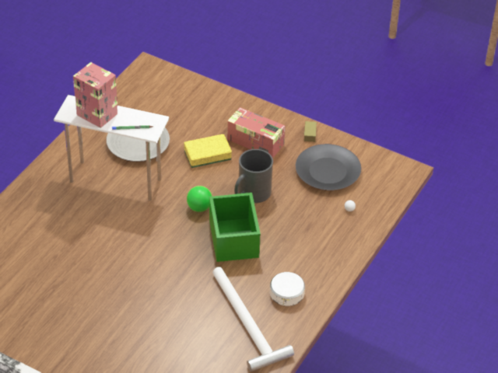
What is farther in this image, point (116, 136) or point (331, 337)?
point (331, 337)

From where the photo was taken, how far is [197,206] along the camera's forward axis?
3.483 metres

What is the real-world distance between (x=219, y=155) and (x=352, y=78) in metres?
1.482

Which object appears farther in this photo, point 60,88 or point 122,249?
point 60,88

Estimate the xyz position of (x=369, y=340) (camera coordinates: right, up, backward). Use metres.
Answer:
(0.365, -0.469, -4.150)

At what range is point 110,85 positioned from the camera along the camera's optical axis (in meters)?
3.359

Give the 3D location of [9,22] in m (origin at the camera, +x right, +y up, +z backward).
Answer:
(-0.909, 0.622, -5.193)

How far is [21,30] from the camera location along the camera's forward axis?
516.1cm

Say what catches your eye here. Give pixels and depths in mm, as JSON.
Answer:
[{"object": "pencil", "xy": [131, 127], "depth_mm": 3405}, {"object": "bin", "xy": [234, 227], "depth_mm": 3484}]

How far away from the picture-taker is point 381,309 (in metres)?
4.238

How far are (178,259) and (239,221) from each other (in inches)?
7.79

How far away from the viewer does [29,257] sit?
339.9cm

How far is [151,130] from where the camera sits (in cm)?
340.8

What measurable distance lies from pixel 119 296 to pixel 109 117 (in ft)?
1.486

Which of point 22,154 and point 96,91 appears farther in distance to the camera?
point 22,154

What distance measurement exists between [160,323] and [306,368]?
920 millimetres

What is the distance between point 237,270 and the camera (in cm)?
338.6

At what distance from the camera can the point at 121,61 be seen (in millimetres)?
5050
